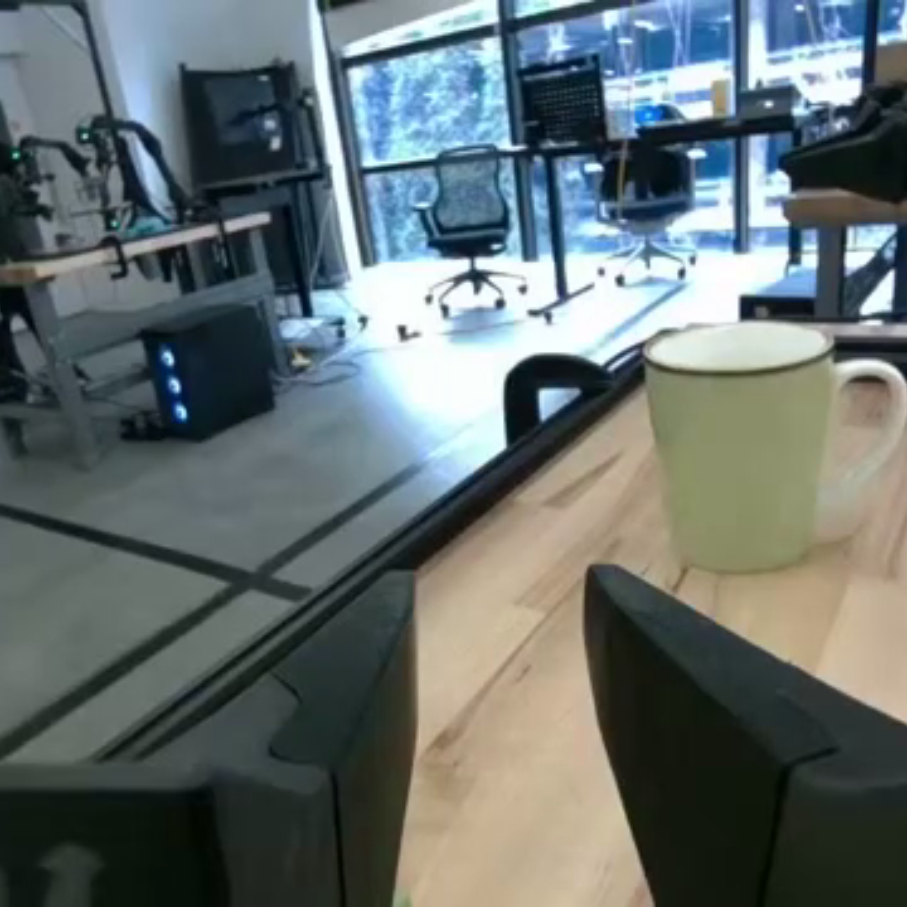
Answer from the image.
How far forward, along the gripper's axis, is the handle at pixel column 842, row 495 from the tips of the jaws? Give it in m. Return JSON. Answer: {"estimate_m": 0.355}
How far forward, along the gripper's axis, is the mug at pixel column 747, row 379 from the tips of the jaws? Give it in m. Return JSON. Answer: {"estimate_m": 0.284}
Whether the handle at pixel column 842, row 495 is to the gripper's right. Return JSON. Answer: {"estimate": true}
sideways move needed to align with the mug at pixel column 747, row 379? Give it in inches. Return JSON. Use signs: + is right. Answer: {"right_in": 5.7}
